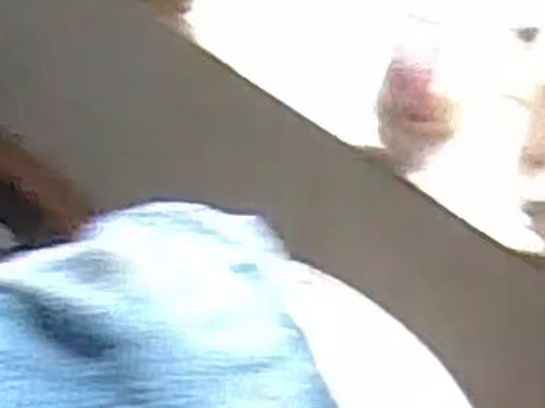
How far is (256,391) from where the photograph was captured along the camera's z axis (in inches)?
17.16

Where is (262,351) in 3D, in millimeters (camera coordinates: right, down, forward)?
(-4, 65, 456)

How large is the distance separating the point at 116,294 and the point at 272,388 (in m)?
0.084

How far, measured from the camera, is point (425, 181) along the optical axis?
0.704 meters

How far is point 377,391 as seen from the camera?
1.633 ft

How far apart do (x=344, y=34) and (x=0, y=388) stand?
0.438 m

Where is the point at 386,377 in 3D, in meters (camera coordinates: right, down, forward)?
(0.055, 0.085, 0.511)

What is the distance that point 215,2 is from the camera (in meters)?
0.777

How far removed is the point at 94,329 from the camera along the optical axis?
0.448 m

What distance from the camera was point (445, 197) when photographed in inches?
27.56

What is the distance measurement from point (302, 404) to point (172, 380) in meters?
0.058

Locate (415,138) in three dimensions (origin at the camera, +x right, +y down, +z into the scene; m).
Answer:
(0.094, -0.042, 0.703)

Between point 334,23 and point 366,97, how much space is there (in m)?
0.072

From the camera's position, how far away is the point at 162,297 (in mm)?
470

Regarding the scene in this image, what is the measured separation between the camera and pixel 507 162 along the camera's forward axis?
0.718m

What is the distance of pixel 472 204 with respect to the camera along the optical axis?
695mm

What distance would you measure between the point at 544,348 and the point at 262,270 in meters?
0.625

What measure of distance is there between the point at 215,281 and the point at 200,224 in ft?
0.175
